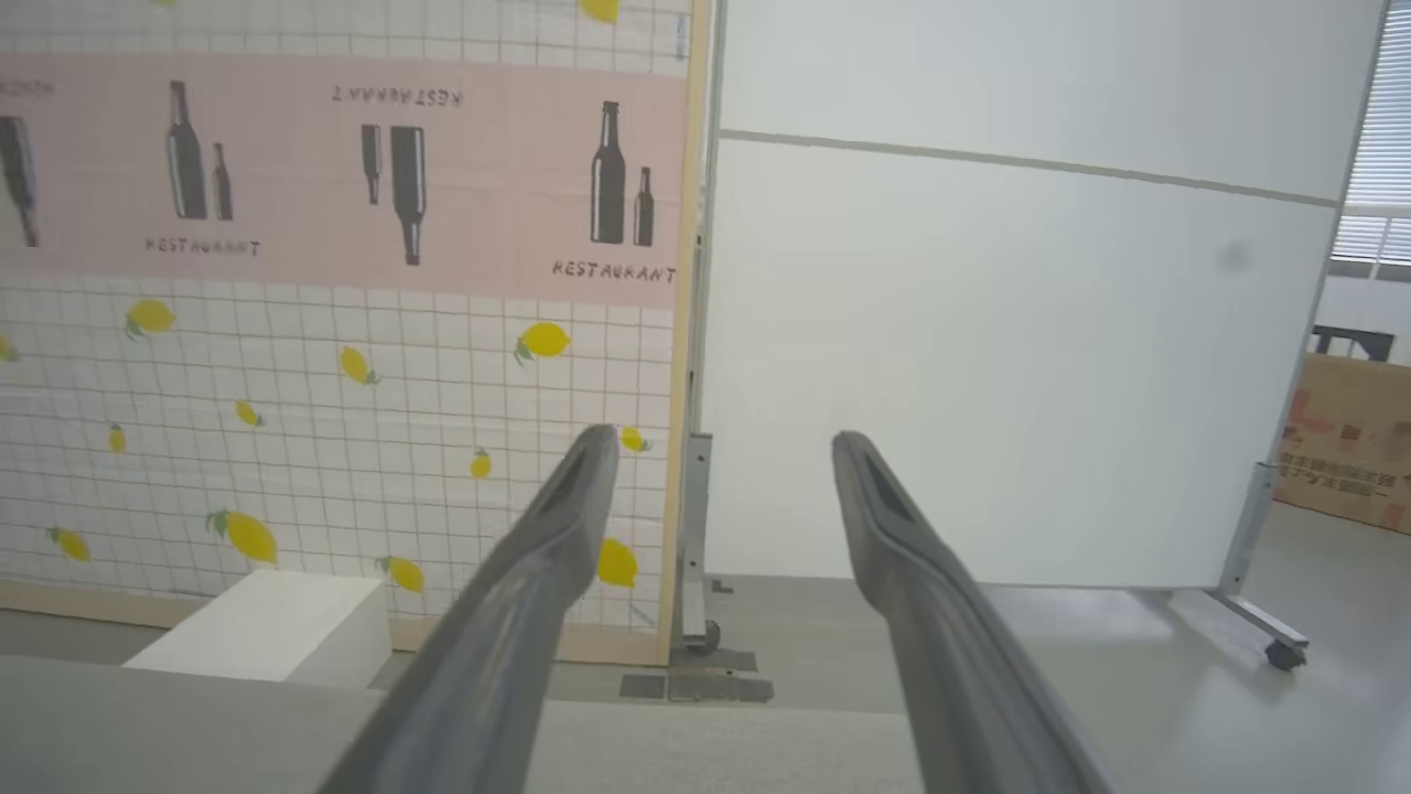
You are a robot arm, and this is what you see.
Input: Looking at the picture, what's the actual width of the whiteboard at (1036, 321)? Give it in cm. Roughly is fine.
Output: About 73 centimeters across.
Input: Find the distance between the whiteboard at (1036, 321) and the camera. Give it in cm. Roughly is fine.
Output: I'd estimate 91 centimeters.
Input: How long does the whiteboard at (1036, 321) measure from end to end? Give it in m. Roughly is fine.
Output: Estimated 1.06 meters.
